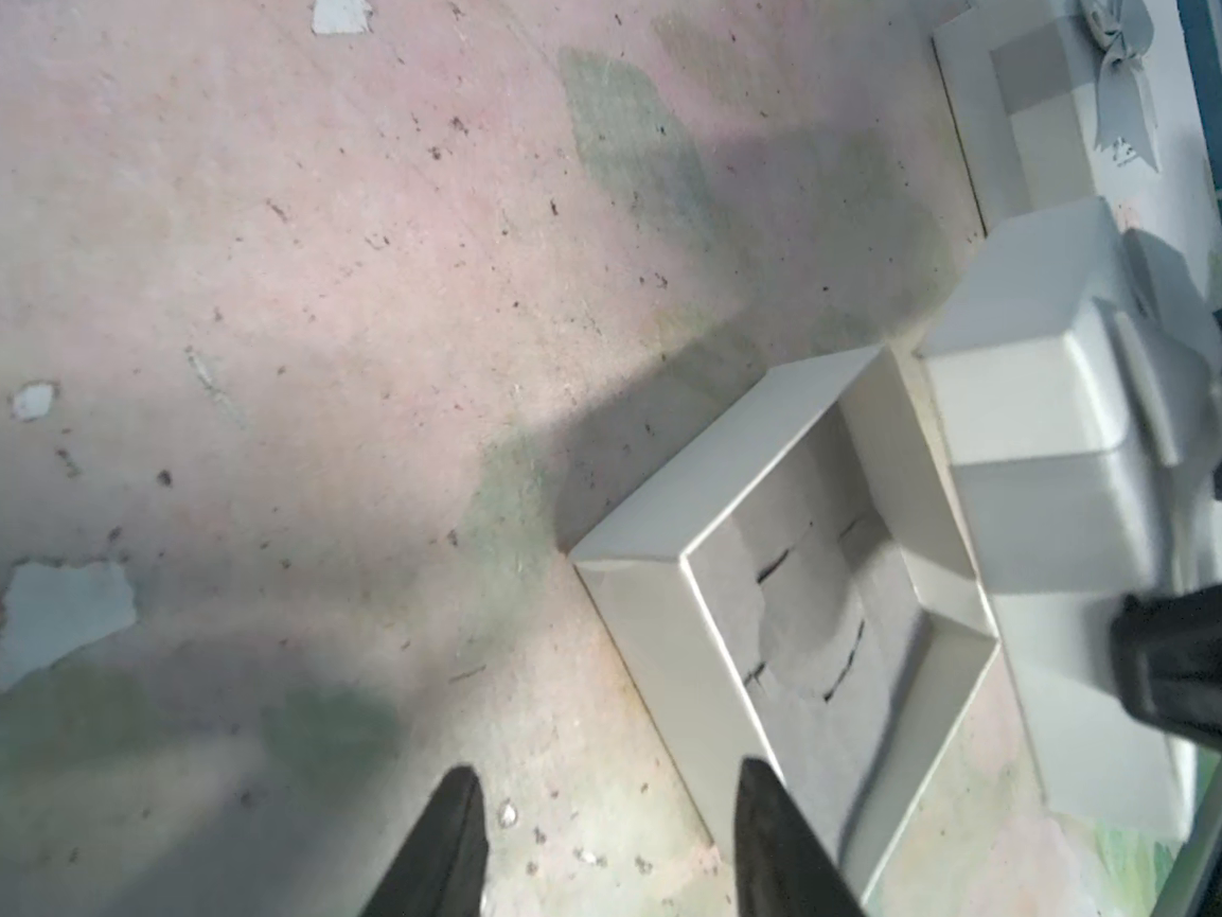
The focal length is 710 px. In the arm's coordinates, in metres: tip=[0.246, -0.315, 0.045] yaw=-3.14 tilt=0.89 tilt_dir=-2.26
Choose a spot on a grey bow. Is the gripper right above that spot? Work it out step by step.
Grey bow: at (1121, 28)
Spot straight below the gripper: (497, 720)
Error right in the picture: about 0.199 m
Error up in the picture: about 0.176 m
Picture right, in the arm's axes = (cos(yaw), sin(yaw)) = (cos(-3.14), sin(-3.14)) = (-1.000, -0.002)
Picture up, in the arm's axes = (-sin(yaw), cos(yaw)) = (0.002, -1.000)
Move = error right * picture right + error up * picture up = 0.199 * (-1.000, -0.002) + 0.176 * (0.002, -1.000) = (-0.199, -0.176) m
Goal = tip + move = (0.246, -0.315) + (-0.199, -0.176) = (0.047, -0.491) m
Length of the move = sqrt((-0.199)^2 + (-0.176)^2) = 0.266 m
Lined up (within 0.02 m)? 0.266 >= 0.02, so no
